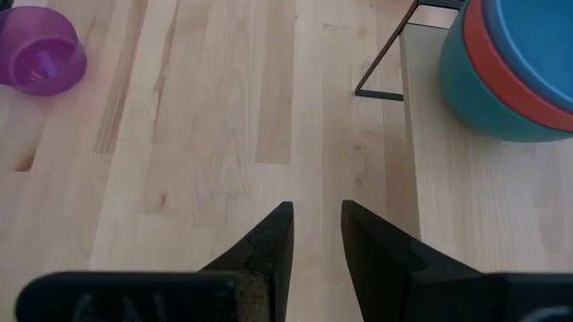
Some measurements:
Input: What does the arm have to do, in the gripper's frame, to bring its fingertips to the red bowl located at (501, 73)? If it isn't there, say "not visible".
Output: Right 135 millimetres; up 45 millimetres; forward 109 millimetres.
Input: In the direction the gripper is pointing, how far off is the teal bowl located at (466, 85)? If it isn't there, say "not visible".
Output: 140 millimetres.
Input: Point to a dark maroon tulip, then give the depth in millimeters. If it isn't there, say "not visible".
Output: not visible
